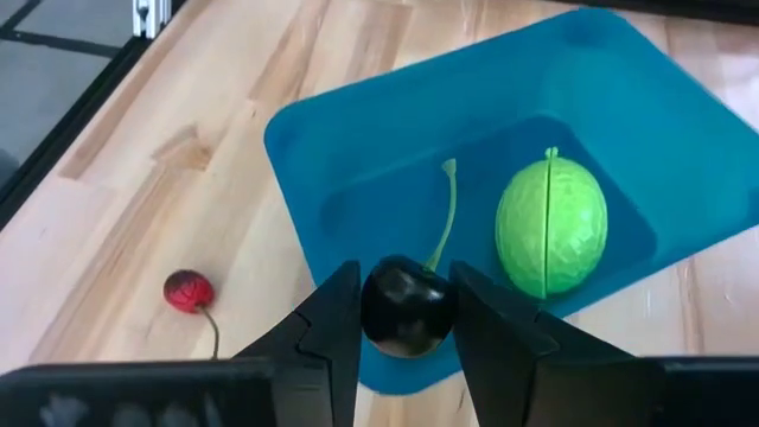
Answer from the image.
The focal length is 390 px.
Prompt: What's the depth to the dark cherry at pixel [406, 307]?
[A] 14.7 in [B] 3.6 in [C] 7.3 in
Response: [B]

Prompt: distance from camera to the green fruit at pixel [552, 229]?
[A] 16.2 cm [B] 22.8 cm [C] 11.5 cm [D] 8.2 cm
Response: [A]

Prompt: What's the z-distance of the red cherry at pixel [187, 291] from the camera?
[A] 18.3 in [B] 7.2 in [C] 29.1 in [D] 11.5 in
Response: [B]

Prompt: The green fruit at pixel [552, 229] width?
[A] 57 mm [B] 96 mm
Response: [A]

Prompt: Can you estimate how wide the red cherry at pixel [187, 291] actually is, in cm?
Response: 2.4 cm.

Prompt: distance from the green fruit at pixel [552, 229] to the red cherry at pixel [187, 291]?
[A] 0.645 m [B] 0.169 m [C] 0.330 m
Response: [B]

